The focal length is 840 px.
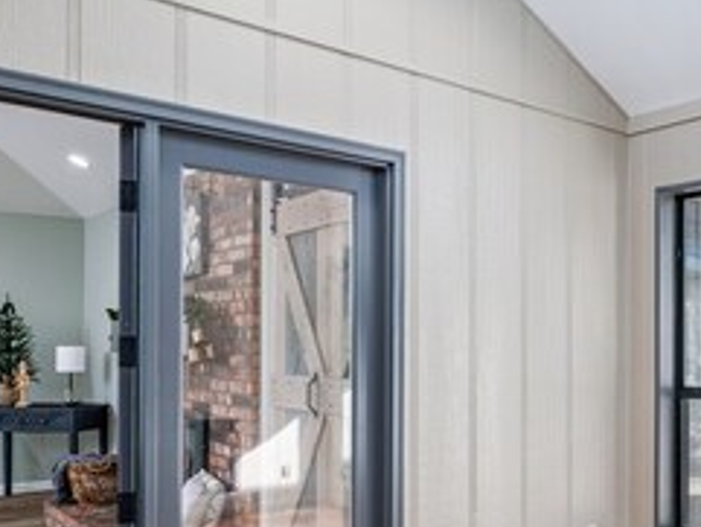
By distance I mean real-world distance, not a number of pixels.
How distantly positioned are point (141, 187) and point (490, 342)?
61.6 inches

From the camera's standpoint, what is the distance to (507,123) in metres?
3.91

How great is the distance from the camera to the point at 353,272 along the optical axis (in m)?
3.56

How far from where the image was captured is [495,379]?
3754 millimetres

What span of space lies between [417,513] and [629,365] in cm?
147

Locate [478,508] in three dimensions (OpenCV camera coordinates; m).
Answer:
(0.57, 1.10, 3.66)

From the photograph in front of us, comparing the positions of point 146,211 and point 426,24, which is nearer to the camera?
point 146,211

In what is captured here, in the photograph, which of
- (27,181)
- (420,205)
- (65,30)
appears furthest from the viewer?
(27,181)

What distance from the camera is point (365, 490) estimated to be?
11.5ft

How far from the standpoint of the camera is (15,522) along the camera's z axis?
700cm

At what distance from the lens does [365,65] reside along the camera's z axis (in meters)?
3.54

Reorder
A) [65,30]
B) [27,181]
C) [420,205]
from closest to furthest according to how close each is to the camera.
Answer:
[65,30] < [420,205] < [27,181]

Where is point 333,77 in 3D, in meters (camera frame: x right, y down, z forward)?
(-0.03, -0.72, 3.46)

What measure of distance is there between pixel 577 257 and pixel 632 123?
828 millimetres

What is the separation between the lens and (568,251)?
4.06 metres

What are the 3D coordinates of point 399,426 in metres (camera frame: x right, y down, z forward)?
(0.22, 0.68, 3.48)

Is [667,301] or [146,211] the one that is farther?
[667,301]

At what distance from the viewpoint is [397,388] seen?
3.49m

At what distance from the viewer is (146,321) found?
309cm

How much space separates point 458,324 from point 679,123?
1584mm

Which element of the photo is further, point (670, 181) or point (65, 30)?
point (670, 181)

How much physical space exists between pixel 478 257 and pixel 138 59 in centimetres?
154

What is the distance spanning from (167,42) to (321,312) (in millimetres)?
1114
